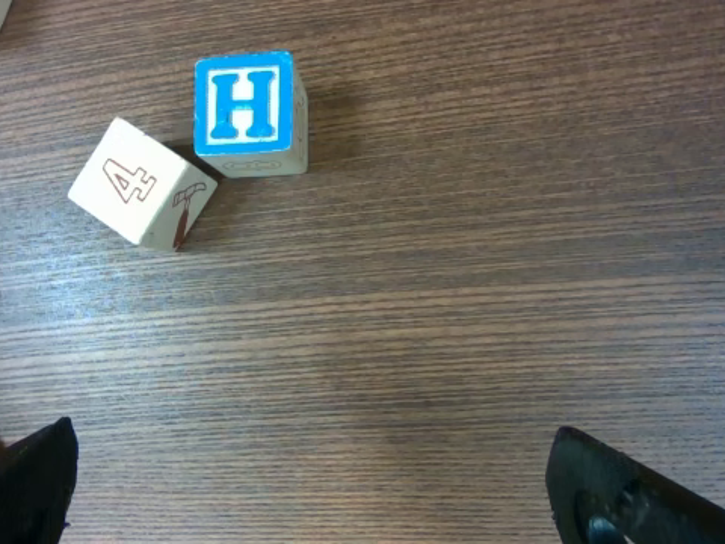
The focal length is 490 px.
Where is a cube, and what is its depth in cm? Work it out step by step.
Position in the image: (251, 95)
Edge pixels: (250, 55), (250, 176)
Size in the image = 176 − 55 = 121 px
True size ≈ 3.8 cm
Depth = focal length × true size ÷ size in the image = 490 × 3.8 ÷ 121 = 15.4 cm
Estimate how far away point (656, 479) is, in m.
0.071
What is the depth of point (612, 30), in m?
0.162
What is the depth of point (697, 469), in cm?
15.2
